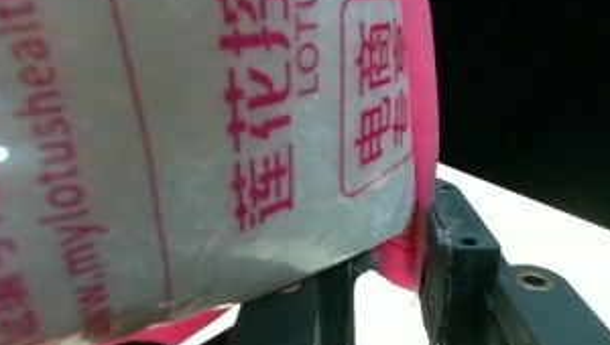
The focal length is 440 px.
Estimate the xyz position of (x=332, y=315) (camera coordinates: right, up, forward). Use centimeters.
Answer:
(0.5, -2.6, 7.9)

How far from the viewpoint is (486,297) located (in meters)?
0.073

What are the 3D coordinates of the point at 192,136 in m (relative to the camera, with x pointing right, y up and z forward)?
(-0.013, 0.004, 0.053)

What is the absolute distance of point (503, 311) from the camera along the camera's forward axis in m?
0.067

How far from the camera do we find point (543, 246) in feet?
0.934

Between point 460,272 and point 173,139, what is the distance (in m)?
0.051

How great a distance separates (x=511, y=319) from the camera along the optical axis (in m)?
0.064

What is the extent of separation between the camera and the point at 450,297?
75 millimetres

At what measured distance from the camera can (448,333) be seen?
0.077 m

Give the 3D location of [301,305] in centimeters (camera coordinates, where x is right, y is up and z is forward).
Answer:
(0.0, -2.0, 6.7)

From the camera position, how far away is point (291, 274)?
0.071 metres

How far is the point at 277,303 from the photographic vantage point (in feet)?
0.224

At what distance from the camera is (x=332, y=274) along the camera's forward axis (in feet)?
0.254
